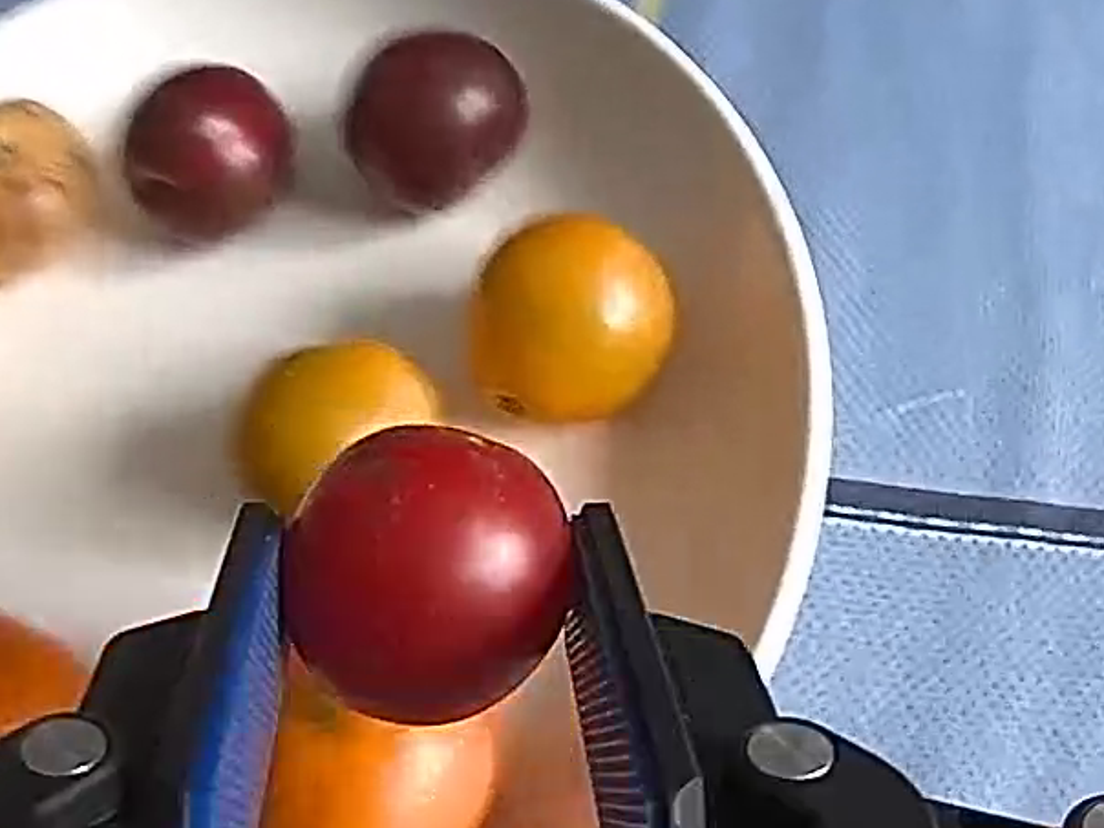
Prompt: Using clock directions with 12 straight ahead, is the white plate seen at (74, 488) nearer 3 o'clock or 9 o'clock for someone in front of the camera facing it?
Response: 3 o'clock

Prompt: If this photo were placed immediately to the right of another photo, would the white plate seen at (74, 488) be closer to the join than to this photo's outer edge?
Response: yes

